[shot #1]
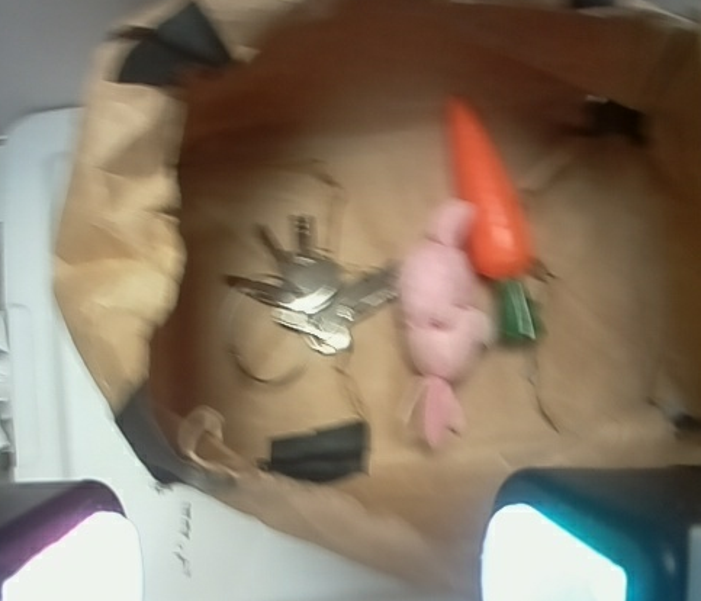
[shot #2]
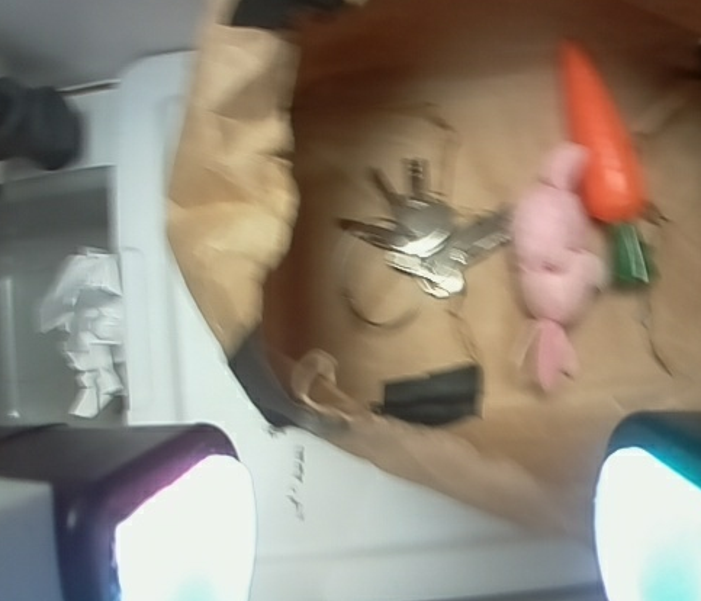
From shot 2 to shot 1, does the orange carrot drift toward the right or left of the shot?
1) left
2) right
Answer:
1
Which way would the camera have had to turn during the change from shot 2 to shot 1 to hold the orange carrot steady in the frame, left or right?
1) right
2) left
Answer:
2
